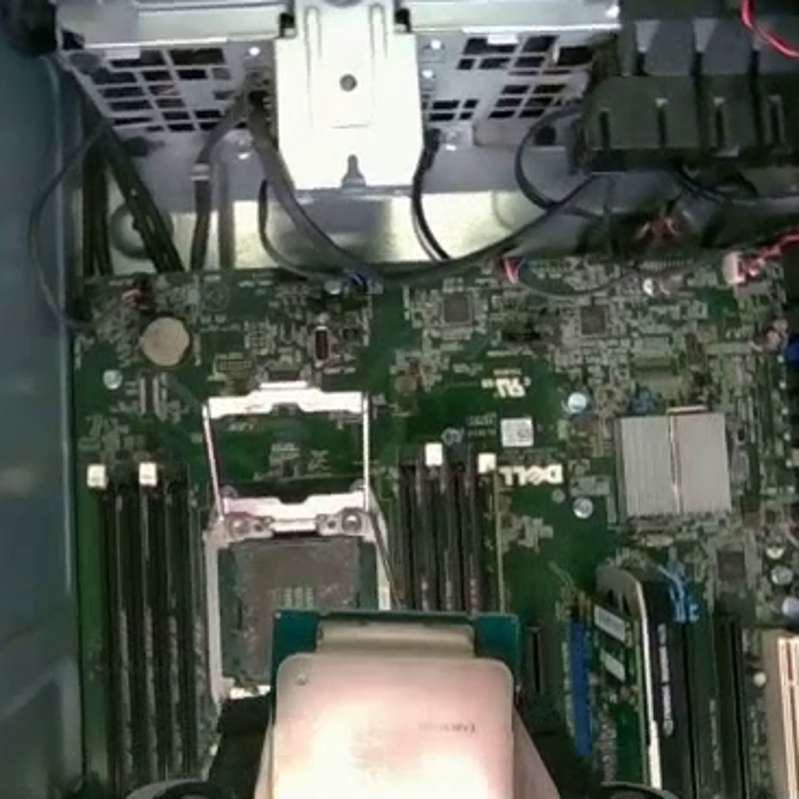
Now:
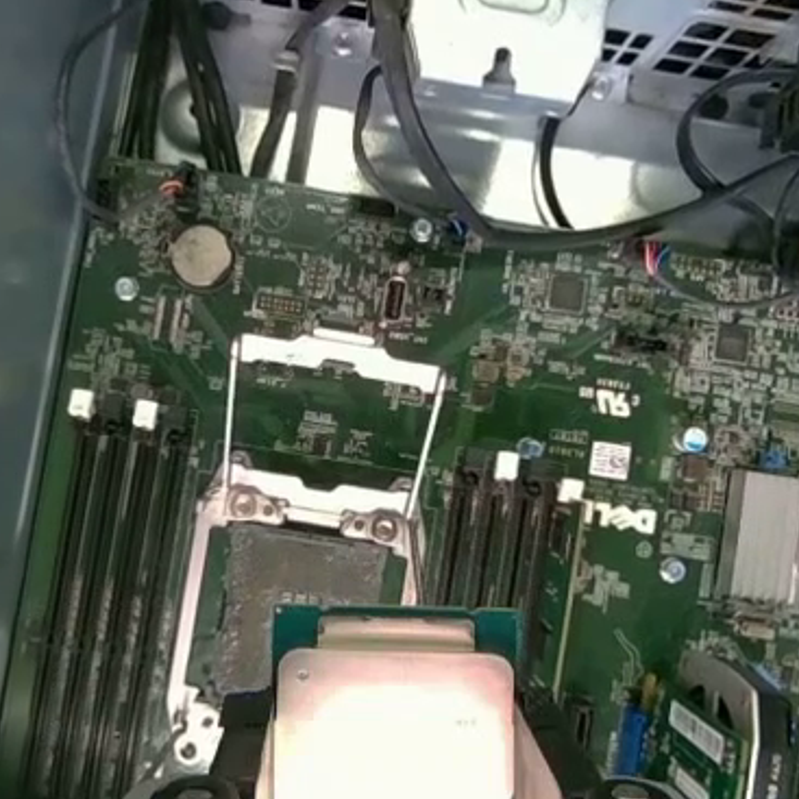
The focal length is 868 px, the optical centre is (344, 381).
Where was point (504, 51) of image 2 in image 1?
[352, 157]
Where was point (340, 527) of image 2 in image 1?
[317, 529]
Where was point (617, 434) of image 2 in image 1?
[518, 411]
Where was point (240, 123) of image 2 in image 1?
[174, 227]
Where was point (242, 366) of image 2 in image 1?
[213, 422]
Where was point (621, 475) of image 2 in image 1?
[528, 442]
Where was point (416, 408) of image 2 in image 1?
[358, 424]
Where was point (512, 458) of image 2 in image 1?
[436, 447]
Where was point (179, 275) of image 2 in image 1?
[151, 360]
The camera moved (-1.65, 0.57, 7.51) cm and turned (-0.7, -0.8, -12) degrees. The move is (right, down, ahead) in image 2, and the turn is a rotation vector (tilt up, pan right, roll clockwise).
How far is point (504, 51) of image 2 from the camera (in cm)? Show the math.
Same point in image 1: (352, 157)
Lens distortion: small
With the camera's turn undone = (352, 157) rotated by (0.7, 0.8, 12) degrees = (412, 153)
Disparity in y = 153 - 51 = 102 px
Pixels from centre = 153 - 381 = -228 px
Depth = (focal length × move down - pixels from centre × move ahead) / disparity = (868 × 0.57 - (-228) × 7.51) / 102 = (494.76 - (-1712.28)) / 102 = 2207.04 / 102 = 21.6 cm
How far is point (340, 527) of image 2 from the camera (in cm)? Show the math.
Same point in image 1: (317, 529)
Lens distortion: small
With the camera's turn undone = (317, 529) rotated by (0.7, 0.8, 12) degrees = (300, 511)
Disparity in x = 300 - 340 = -40 px
Pixels from centre = 300 - 344 = -44 px
Depth = (focal length × move right - pixels from centre × move ahead) / disparity = (868 × (-1.65) - (-44) × 7.51) / (-40) = (-1432.2 - (-330.44)) / (-40) = -1101.76 / (-40) = 27.5 cm
